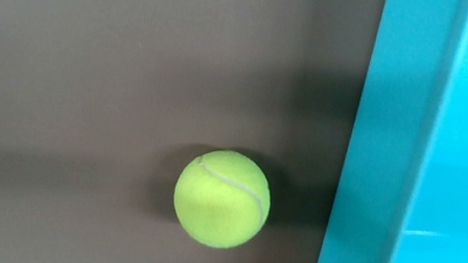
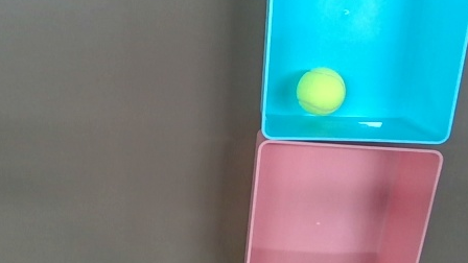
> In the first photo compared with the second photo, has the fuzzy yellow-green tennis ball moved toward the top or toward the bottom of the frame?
toward the bottom
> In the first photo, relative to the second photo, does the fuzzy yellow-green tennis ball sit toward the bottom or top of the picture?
bottom
